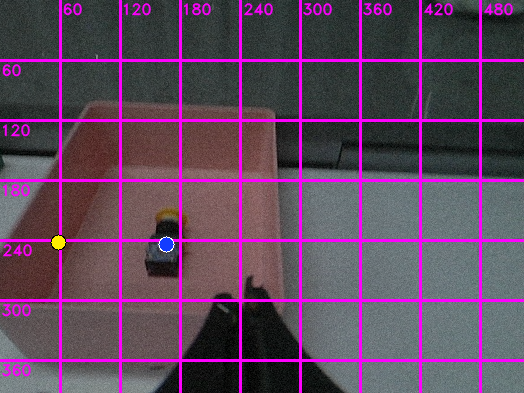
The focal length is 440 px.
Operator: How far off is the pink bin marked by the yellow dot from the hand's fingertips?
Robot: 40.3 cm
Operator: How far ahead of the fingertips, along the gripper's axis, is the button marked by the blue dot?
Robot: 33.0 cm
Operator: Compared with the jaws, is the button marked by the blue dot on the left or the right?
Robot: left
